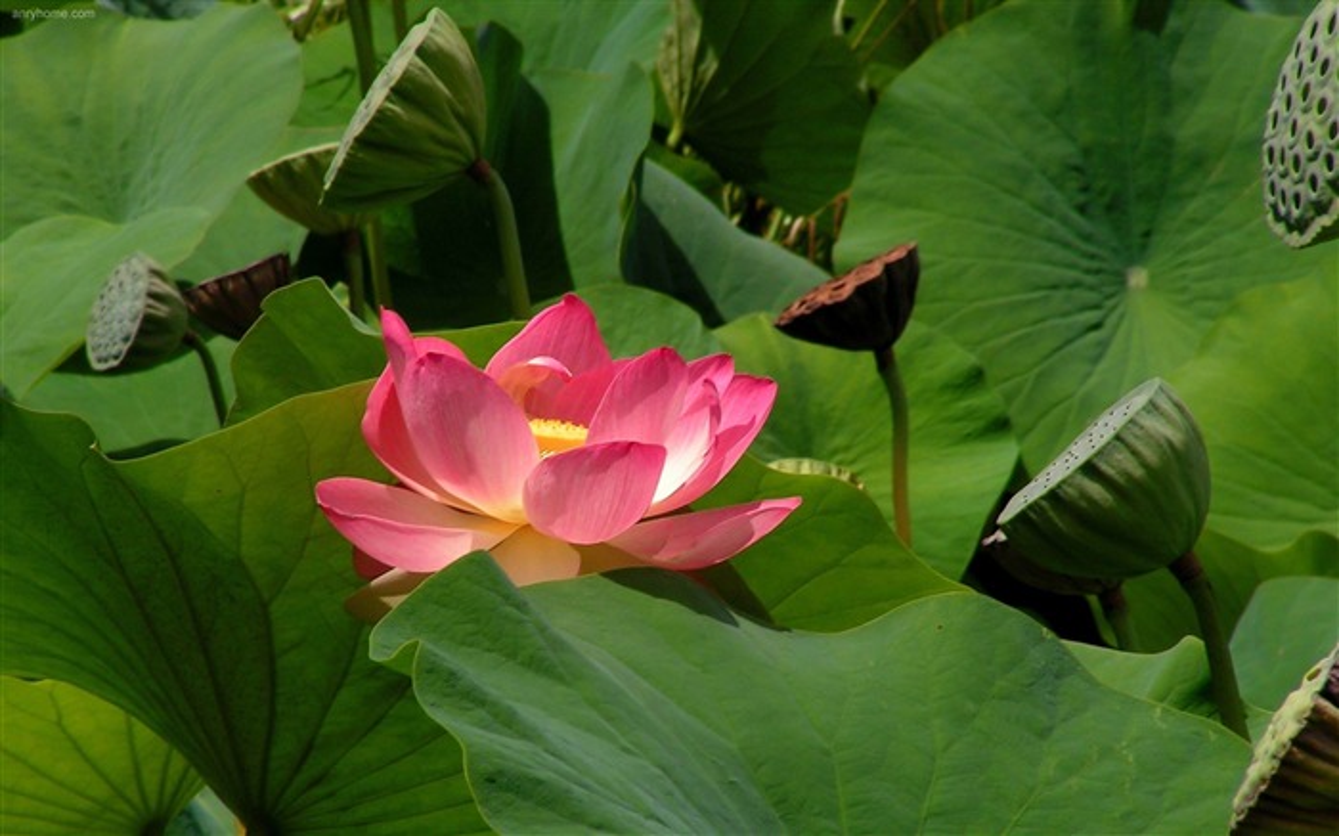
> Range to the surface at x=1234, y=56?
193.9 cm
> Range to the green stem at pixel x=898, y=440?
148.8 cm
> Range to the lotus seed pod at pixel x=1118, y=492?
112.3 cm
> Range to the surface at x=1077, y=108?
191.7 cm
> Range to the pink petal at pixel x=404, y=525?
108.2 cm
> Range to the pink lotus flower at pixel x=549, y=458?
105.8 cm
